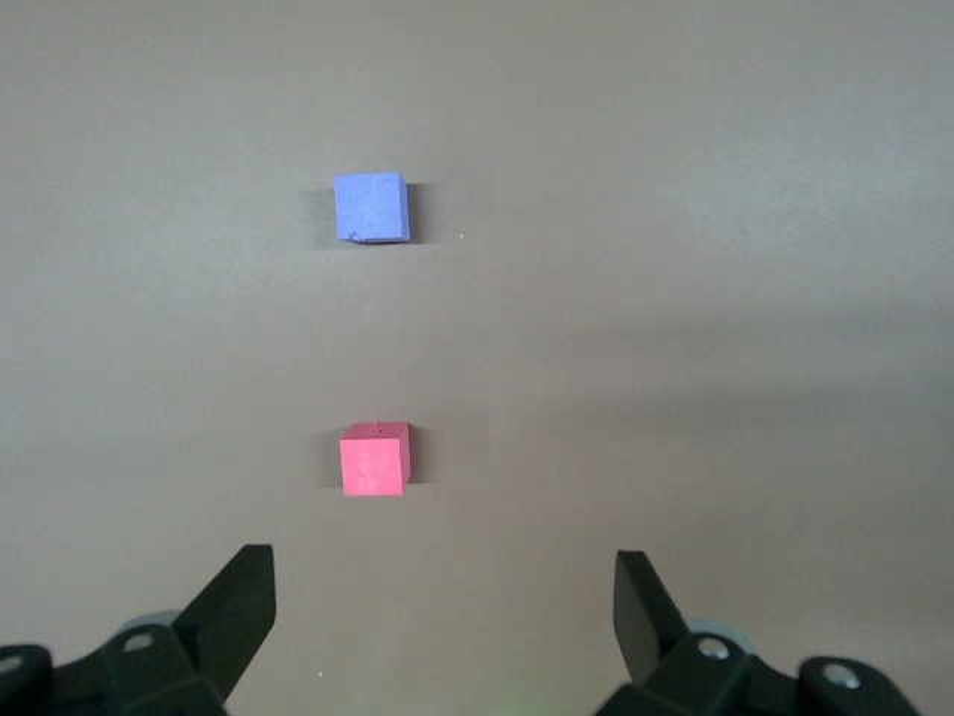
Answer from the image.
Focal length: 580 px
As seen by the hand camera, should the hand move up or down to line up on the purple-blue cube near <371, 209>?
Nudge it up.
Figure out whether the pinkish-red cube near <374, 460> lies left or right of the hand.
Left, as far as I can tell.
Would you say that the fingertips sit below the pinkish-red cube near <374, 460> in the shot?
Yes.
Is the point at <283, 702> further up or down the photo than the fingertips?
The point at <283, 702> is further down in the photo.
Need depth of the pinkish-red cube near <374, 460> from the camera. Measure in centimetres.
It's 57.5 cm away.
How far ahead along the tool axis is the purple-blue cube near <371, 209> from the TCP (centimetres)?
That'd be 38.6 cm.
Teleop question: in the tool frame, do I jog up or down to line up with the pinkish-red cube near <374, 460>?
Shift down.
